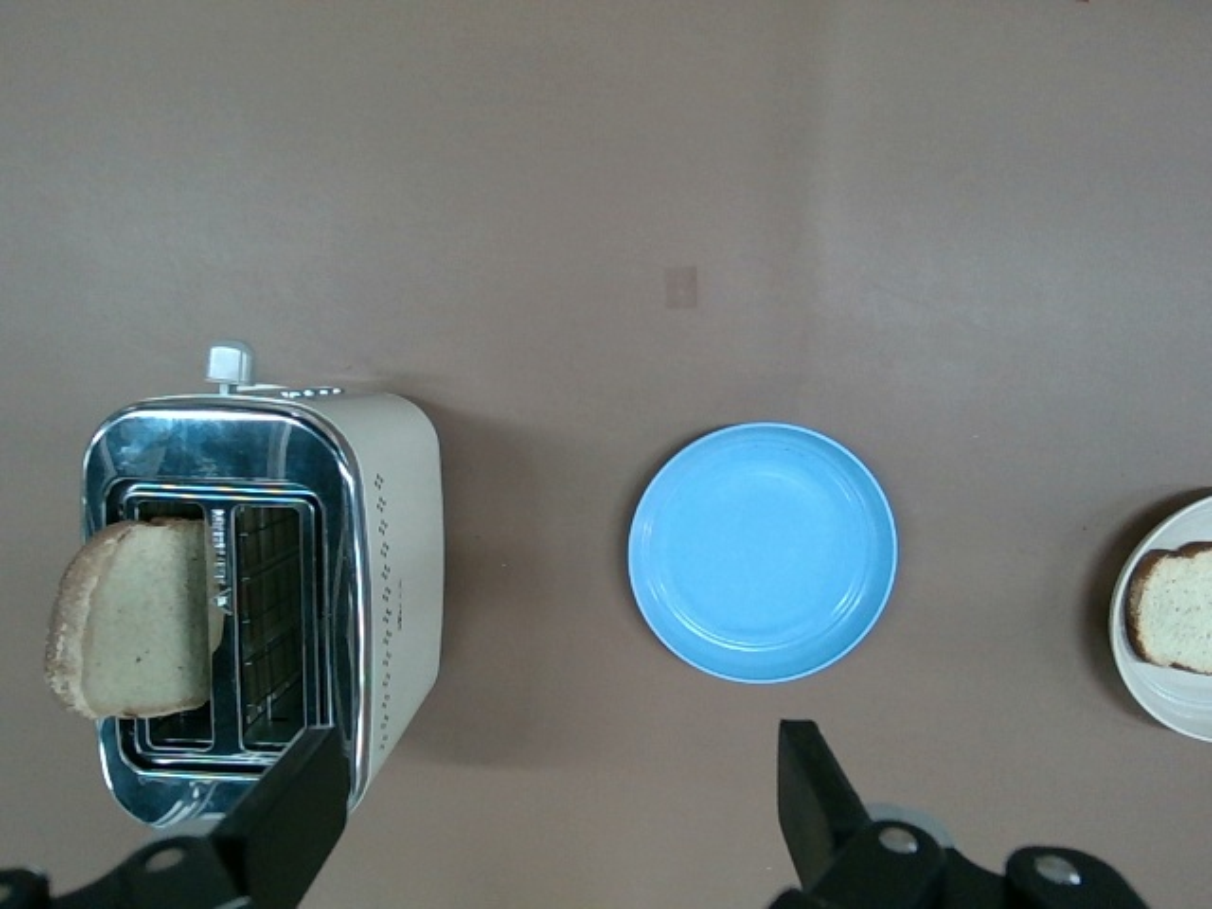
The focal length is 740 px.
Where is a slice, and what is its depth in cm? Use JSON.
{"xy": [133, 618], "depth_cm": 36.2}
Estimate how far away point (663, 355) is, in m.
0.549
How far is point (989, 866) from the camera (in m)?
0.595
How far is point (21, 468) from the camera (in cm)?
56.9
